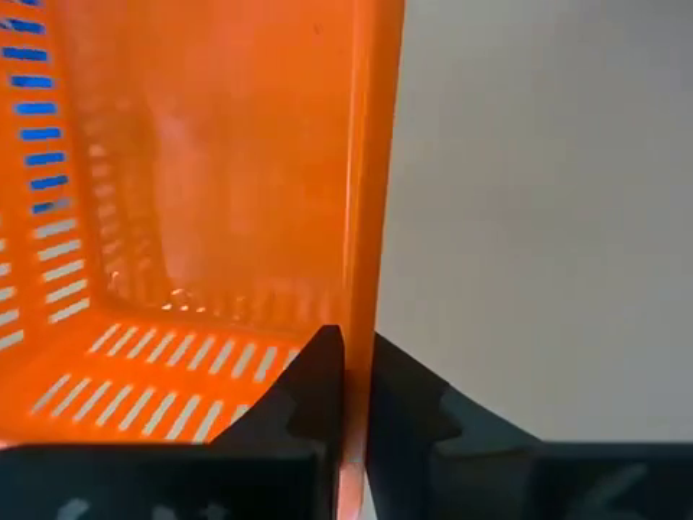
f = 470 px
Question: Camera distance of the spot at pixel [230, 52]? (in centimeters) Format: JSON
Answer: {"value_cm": 16.2}

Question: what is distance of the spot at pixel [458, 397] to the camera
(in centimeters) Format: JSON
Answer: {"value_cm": 7.3}

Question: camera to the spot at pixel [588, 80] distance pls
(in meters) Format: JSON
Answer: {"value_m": 0.202}

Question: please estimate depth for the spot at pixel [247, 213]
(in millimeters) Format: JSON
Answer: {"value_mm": 176}

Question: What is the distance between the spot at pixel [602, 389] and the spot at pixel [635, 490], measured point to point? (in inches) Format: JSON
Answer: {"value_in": 6.9}

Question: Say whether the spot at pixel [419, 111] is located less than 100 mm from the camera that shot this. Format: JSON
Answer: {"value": false}

